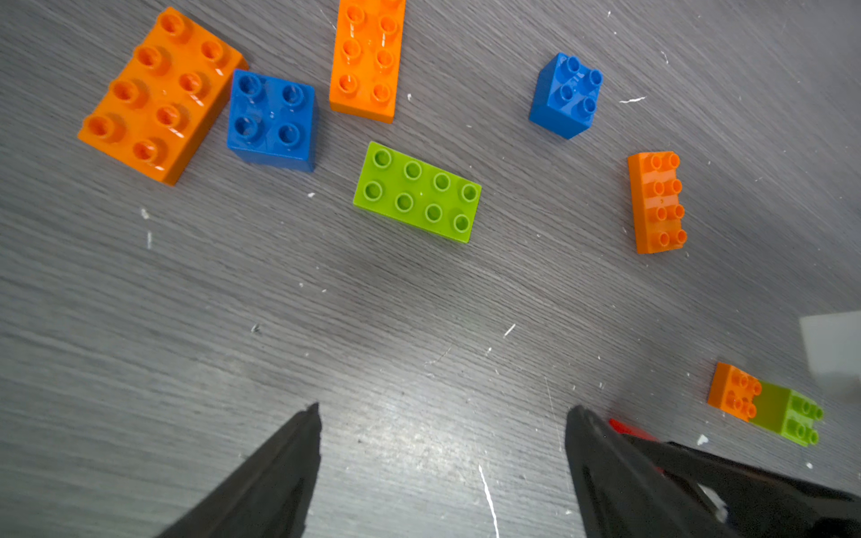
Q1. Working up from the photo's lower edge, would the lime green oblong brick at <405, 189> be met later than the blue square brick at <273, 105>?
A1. No

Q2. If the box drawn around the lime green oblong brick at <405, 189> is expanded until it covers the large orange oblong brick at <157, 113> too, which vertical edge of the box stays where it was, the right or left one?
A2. Right

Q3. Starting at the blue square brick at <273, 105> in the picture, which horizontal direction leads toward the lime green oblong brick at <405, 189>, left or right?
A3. Right

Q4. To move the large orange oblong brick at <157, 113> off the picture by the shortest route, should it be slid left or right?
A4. Left

